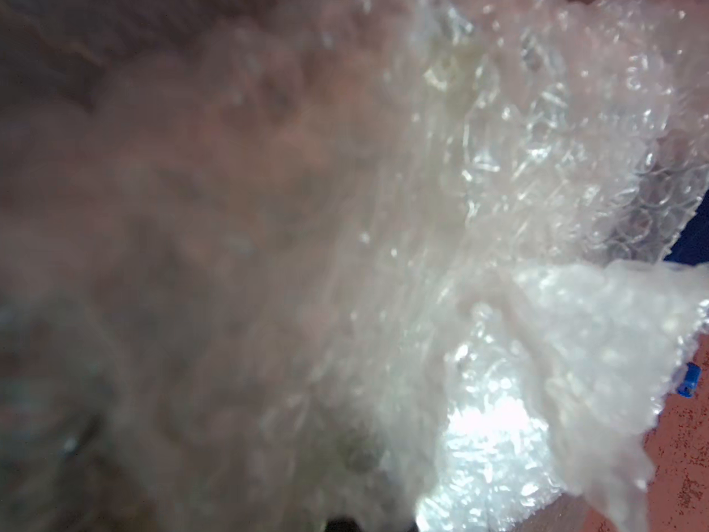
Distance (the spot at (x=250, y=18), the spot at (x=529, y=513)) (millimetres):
131
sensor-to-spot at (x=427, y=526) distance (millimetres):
102
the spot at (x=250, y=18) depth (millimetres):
59
